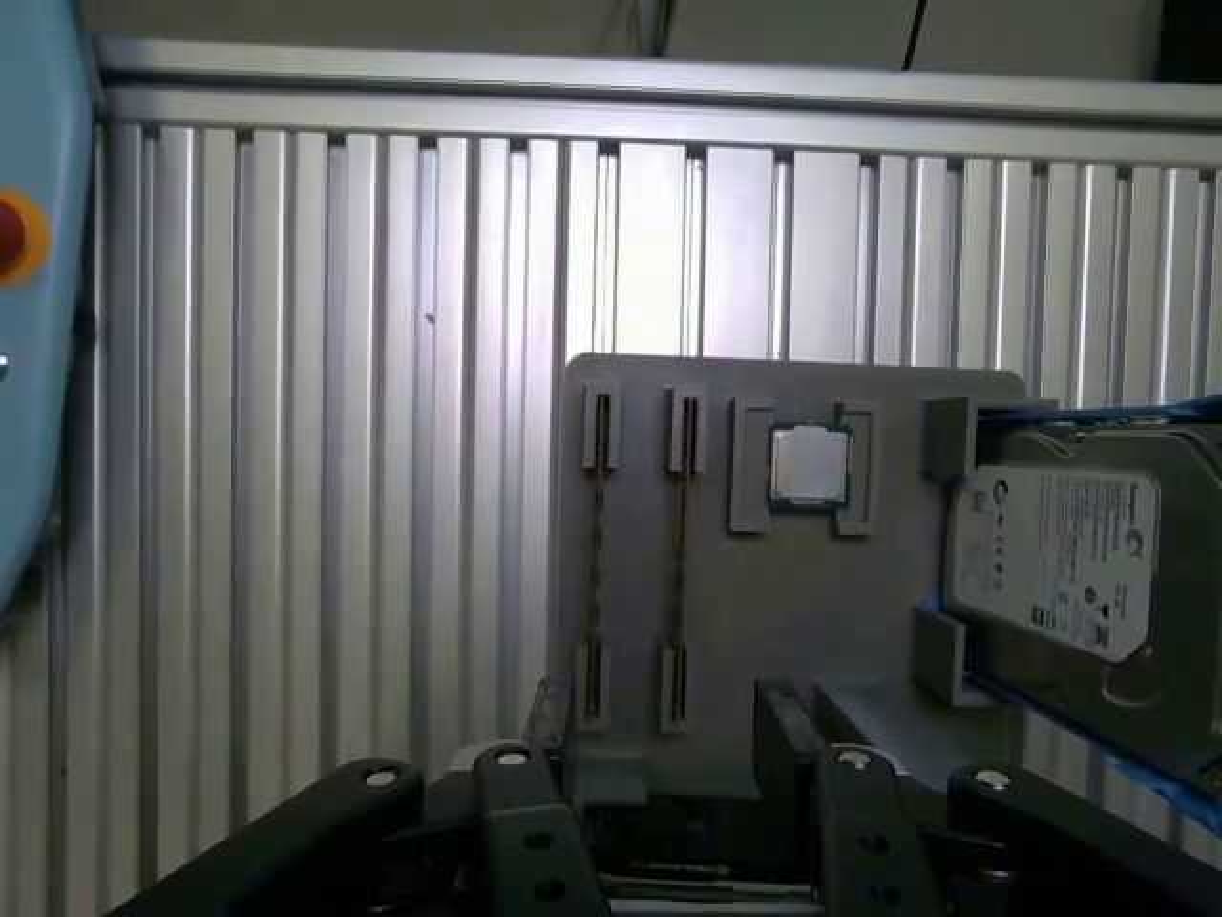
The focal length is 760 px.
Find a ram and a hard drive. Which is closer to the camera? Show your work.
Ram: at (678, 554), depth ~ 32.9 cm
Hard drive: at (1070, 562), depth ~ 25.2 cm
Comparison: 25.2 < 32.9
Answer: hard drive
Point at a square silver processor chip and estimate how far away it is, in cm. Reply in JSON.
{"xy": [812, 469], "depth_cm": 32.1}
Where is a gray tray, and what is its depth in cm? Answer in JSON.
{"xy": [764, 612], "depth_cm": 33.4}
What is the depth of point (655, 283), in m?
0.335
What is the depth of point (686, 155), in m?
0.334
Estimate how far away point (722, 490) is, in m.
0.330
